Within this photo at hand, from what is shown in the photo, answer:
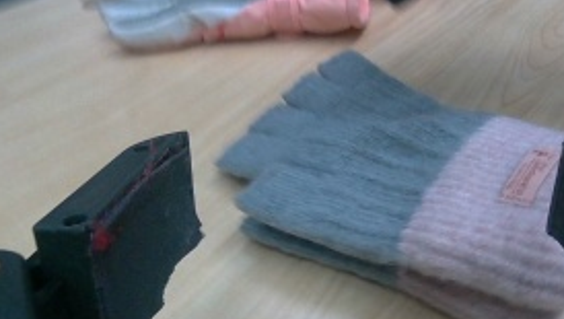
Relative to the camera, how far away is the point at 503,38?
0.285 meters

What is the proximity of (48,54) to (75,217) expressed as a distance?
0.339 meters

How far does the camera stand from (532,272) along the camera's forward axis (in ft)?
0.375

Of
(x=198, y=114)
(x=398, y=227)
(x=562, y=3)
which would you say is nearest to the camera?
(x=398, y=227)

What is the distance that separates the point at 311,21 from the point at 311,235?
19.1 cm

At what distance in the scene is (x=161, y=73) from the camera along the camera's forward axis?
1.020 feet

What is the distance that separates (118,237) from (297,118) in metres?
0.150

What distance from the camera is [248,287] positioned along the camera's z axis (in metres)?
0.168

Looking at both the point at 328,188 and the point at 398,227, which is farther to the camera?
the point at 328,188

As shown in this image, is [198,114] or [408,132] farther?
[198,114]

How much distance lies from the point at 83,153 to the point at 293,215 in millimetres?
142

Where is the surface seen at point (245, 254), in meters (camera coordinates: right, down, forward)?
(-0.014, 0.037, 0.180)

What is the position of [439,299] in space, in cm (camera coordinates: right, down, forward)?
(5.2, 4.6, 14.3)

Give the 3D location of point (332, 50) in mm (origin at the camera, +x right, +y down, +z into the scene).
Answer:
(35, -75, 304)

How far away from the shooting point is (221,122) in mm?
255

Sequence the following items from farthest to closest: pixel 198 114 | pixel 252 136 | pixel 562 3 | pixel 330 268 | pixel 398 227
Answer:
pixel 562 3 > pixel 198 114 > pixel 252 136 > pixel 330 268 > pixel 398 227

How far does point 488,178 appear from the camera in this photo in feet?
0.470

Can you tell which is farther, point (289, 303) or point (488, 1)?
point (488, 1)

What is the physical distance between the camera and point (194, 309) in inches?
6.48

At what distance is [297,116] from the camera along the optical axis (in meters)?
0.218

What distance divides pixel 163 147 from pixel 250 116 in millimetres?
165

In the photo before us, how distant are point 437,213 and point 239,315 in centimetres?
7.7

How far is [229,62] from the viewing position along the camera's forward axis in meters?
0.310
